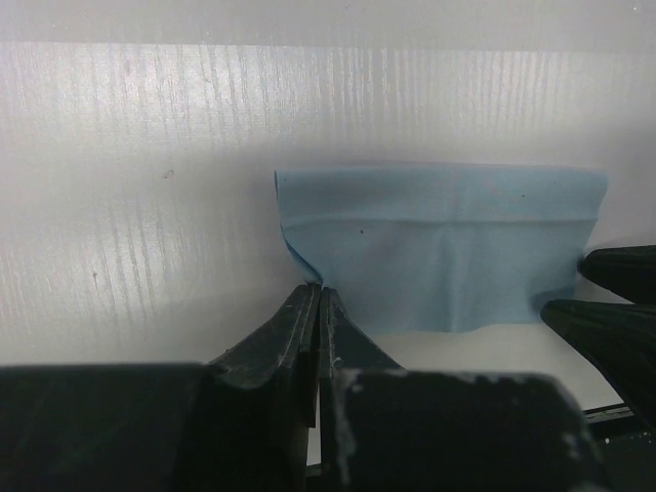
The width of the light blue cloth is 7.1 cm.
